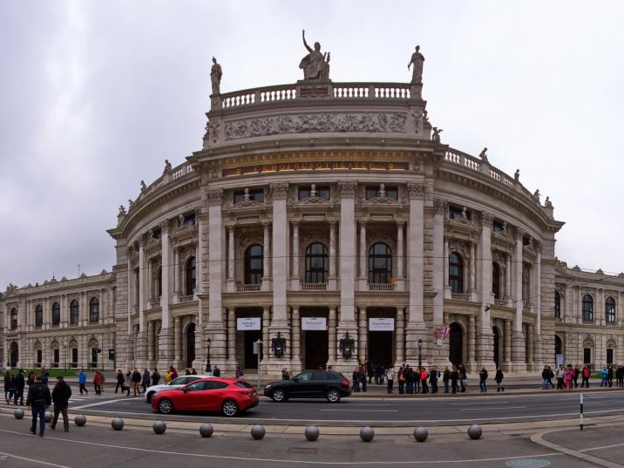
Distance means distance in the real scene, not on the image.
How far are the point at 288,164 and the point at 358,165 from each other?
5.00m

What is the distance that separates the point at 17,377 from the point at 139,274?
3466 cm

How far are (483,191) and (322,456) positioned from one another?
41.1m

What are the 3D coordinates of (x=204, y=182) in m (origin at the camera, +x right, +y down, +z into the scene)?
(-7.96, -3.82, 51.12)

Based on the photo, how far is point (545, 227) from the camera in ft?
232

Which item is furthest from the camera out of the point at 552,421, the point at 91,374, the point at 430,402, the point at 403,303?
the point at 91,374

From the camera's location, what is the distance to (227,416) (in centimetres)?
2480

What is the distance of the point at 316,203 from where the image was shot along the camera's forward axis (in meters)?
47.6

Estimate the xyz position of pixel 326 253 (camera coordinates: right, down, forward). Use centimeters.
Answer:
(106, 139, 4956)

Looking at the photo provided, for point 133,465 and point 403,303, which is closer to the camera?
point 133,465

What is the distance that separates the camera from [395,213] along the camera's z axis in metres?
47.5

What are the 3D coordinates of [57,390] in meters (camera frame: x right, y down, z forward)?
(-7.17, 4.44, 19.75)

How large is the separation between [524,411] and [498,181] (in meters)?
31.3

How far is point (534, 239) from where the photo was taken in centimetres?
6430

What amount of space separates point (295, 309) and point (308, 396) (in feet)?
53.7

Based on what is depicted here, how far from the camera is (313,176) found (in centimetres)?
4774

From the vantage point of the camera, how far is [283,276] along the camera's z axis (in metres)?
47.3

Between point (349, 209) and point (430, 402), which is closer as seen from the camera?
point (430, 402)

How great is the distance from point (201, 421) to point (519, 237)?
42529 millimetres

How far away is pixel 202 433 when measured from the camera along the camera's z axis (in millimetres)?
18592

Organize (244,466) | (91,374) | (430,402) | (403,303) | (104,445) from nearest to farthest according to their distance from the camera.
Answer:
1. (244,466)
2. (104,445)
3. (430,402)
4. (403,303)
5. (91,374)

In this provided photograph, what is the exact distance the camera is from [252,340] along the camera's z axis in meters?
50.4

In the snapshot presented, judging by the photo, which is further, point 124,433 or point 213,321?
point 213,321
